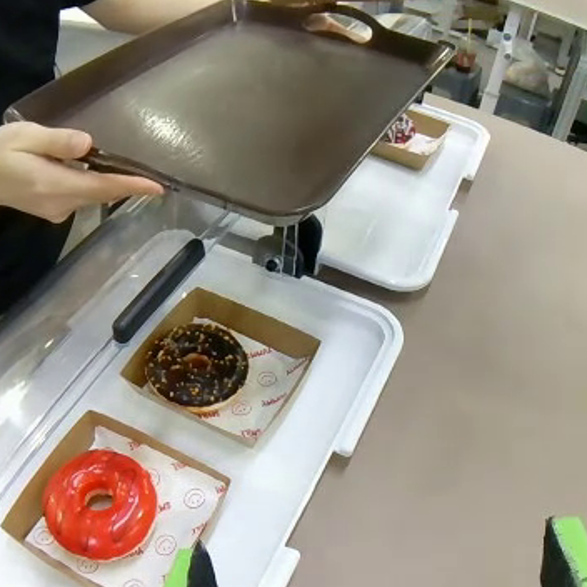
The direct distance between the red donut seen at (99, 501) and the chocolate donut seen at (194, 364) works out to 15 cm.
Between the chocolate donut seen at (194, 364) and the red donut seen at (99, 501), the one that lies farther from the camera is the chocolate donut.
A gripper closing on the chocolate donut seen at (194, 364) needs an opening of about 9 cm.
